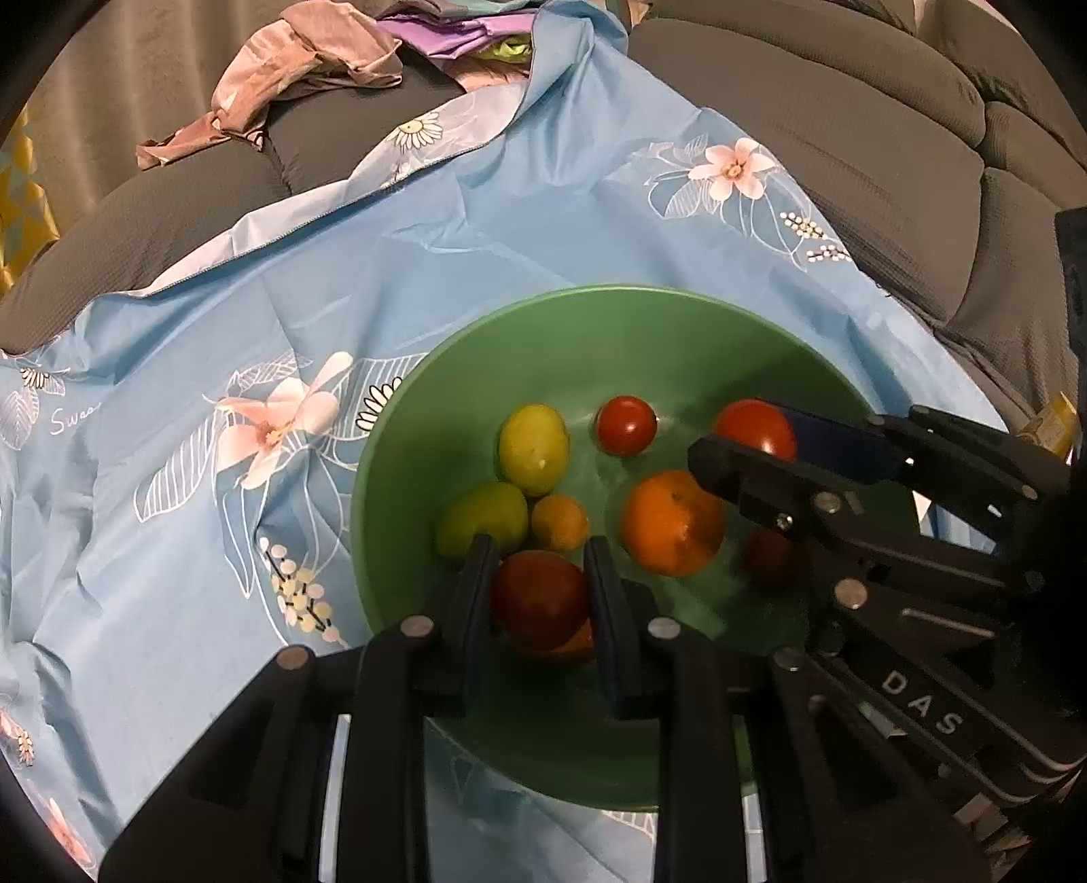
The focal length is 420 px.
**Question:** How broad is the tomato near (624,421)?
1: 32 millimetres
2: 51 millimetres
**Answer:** 1

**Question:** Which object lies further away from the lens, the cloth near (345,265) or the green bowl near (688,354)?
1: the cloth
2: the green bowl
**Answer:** 1

